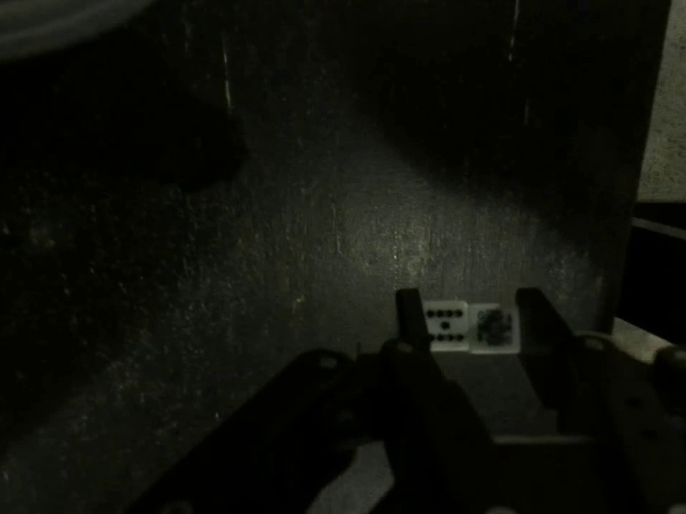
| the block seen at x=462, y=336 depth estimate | 16 cm |
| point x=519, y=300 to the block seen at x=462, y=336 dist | 2 cm |
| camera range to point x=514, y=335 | 16 cm |
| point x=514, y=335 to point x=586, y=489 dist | 8 cm |
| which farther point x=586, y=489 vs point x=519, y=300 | point x=519, y=300 |
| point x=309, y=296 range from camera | 27 cm |
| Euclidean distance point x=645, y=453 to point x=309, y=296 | 20 cm |
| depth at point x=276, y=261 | 26 cm |
